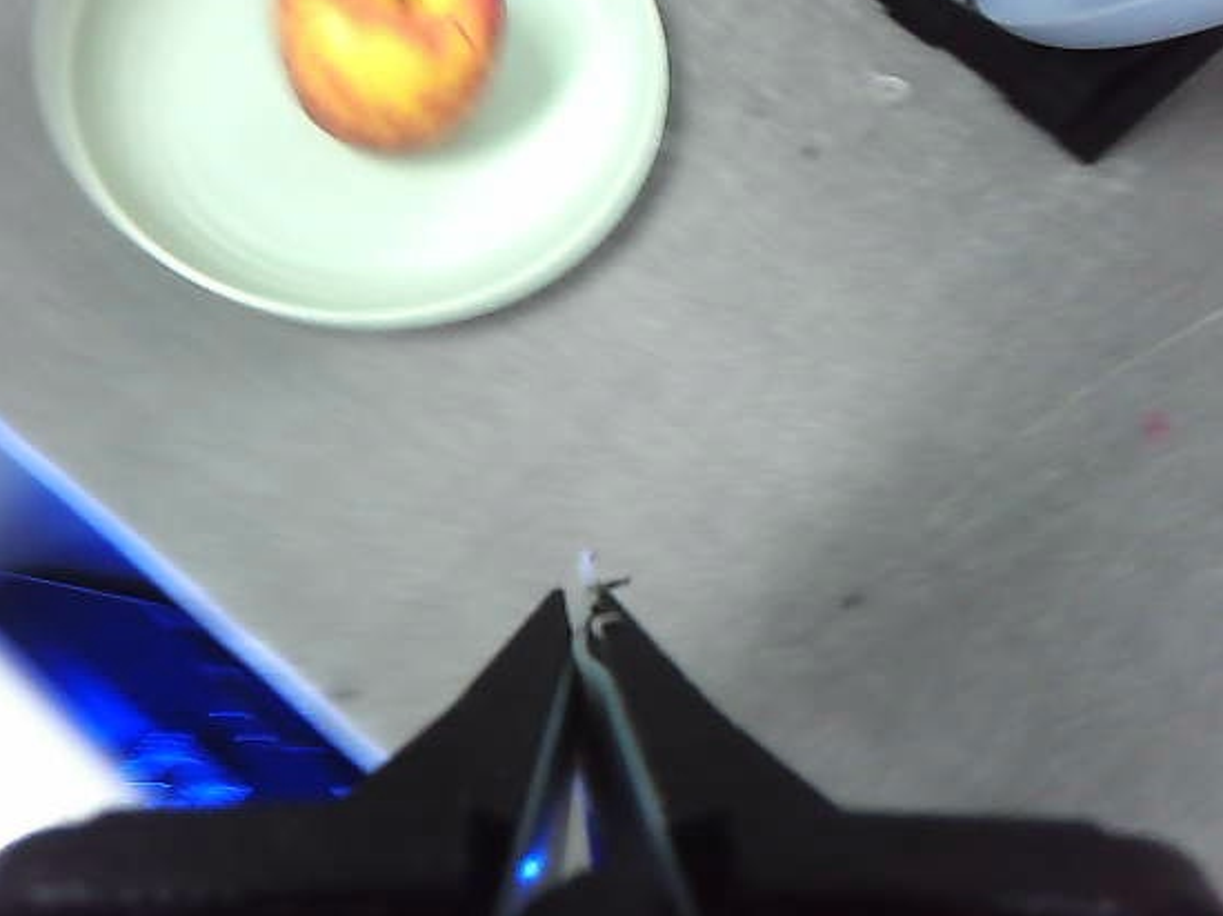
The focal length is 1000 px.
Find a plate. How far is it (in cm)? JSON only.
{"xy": [523, 185], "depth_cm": 35.4}
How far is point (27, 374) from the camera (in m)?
0.310
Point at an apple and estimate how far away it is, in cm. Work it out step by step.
Position in the image: (390, 18)
Edges: (279, 25), (501, 25)
Size in the image = 501 - 279 = 222 px
Real size ≈ 6.5 cm
Depth = focal length · real size / size in the image = 1000 · 6.5 / 222 = 29.3 cm
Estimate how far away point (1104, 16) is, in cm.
30.4
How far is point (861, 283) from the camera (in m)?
0.361
